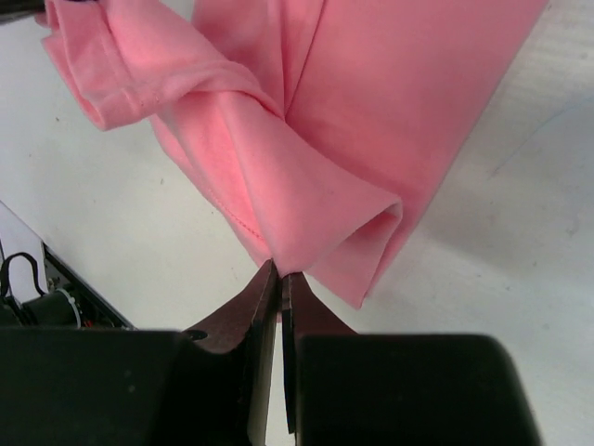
Farther one, the spot at pixel 47,103 or the spot at pixel 28,248?
The spot at pixel 28,248 sits farther back.

Which is further into the scene, the spot at pixel 557,210 or the spot at pixel 413,150?
The spot at pixel 413,150 is the more distant one.

quick check: the spot at pixel 318,19 or the spot at pixel 560,88 closer to cam?
The closer one is the spot at pixel 560,88.

How much distance separates the camera from the spot at pixel 104,379?
The depth is 0.032 m.

distance the spot at pixel 560,88 and the spot at pixel 557,210
That's roughly 0.051 m.

How far is the spot at pixel 28,248 away from the spot at pixel 318,19?
Looks like 0.628 m.

